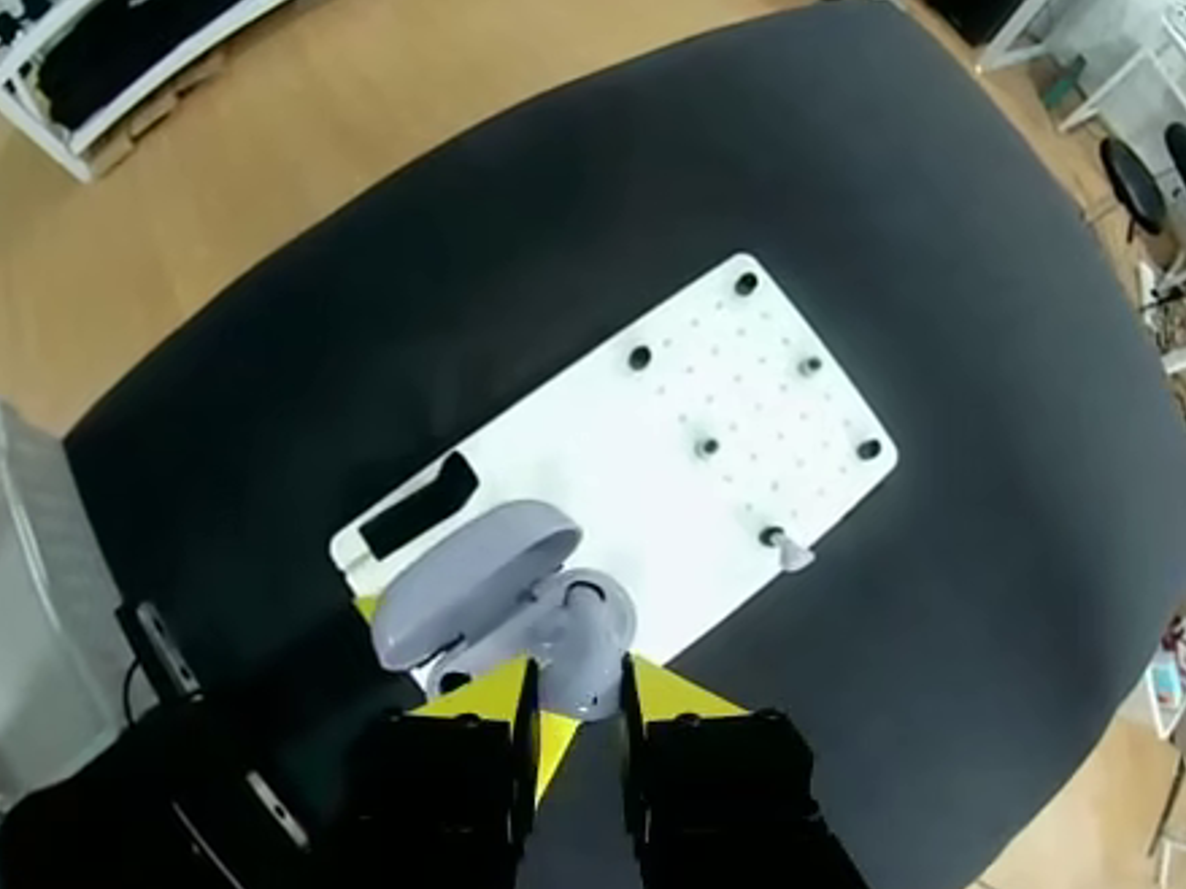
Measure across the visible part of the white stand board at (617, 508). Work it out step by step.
Actual size ≈ 15.7 cm
Edges: (536, 393), (705, 631)
Size in the image = √((705 - 536)² + (631 - 393)²) = 292 px
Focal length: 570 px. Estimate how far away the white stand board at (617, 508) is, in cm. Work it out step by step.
Distance = focal length · actual size / size in the image = 570 · 15.7 / 292 = 30.6 cm
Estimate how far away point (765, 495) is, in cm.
30.5
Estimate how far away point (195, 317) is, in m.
0.305
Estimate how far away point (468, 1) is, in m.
1.208
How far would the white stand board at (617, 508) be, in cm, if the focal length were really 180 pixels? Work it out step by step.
Distance = focal length · actual size / size in the image = 180 · 15.7 / 292 = 9.7 cm
